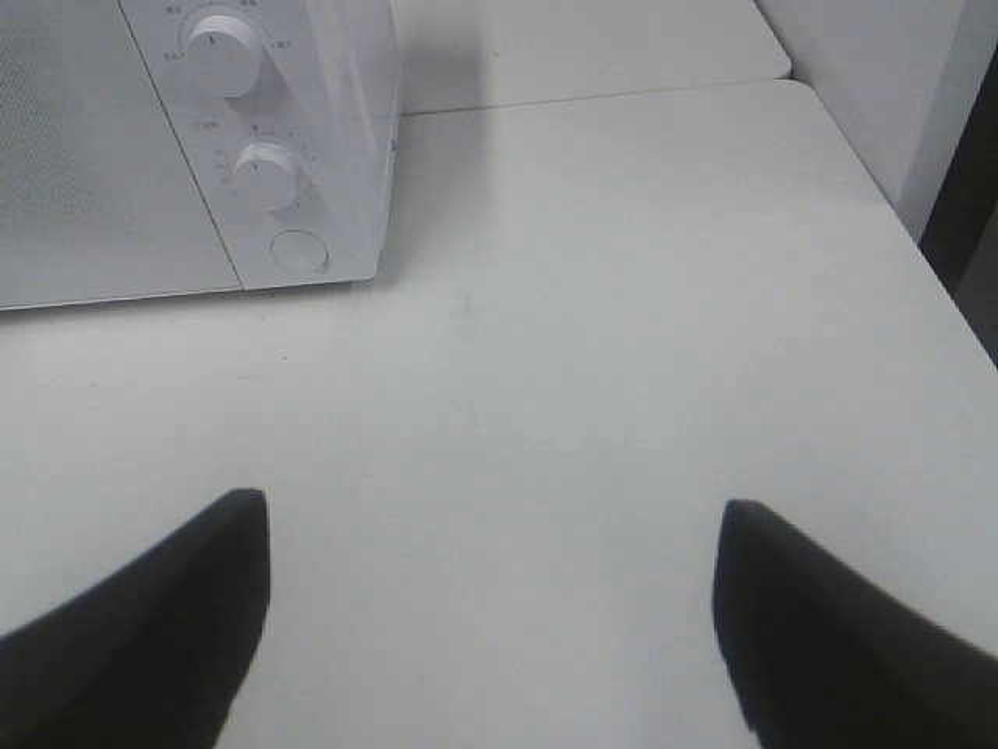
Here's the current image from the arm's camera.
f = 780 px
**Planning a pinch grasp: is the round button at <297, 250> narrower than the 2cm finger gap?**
No.

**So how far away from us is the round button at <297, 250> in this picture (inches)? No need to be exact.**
20in.

